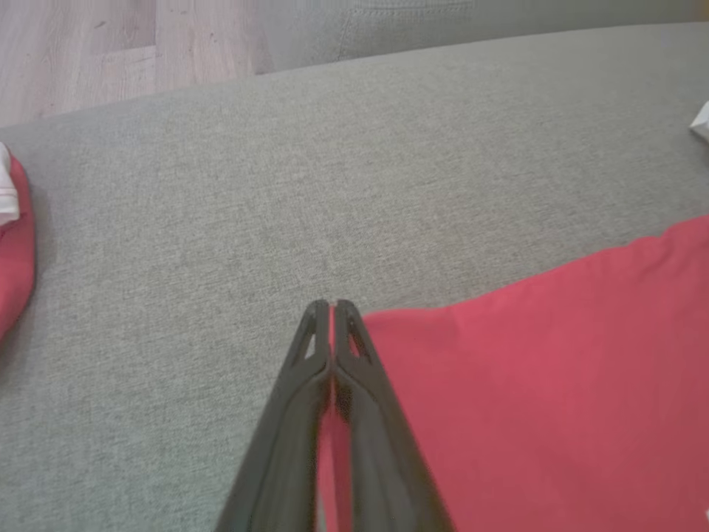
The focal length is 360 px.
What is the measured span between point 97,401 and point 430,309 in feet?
0.471

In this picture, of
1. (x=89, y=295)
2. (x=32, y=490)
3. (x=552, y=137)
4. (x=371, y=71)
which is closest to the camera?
(x=32, y=490)

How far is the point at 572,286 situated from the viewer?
16.5cm

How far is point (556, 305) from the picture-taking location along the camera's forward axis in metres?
0.161

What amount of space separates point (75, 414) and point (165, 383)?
0.037 m

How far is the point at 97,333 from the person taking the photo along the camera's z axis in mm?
147

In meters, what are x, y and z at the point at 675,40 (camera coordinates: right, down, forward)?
(0.267, -0.188, 0.308)

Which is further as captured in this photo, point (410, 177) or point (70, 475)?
point (410, 177)

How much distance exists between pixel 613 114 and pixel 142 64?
0.988 metres

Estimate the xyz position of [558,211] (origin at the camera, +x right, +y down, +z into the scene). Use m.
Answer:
(0.104, -0.028, 0.191)

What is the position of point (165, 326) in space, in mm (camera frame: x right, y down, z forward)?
(-82, 27, 150)

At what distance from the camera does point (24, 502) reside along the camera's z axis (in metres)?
0.115

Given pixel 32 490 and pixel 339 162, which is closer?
pixel 32 490

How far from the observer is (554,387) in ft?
0.483

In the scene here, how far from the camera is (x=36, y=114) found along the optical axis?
2.409 feet

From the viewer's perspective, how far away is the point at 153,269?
0.537 ft

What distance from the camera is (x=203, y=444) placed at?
130 mm

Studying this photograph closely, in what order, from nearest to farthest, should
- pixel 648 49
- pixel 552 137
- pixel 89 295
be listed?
pixel 89 295
pixel 552 137
pixel 648 49

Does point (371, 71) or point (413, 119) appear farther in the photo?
point (371, 71)

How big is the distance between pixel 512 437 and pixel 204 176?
0.192m

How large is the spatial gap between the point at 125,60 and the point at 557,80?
3.249ft

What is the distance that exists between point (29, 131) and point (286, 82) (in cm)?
17.7

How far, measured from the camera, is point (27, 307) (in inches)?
5.95
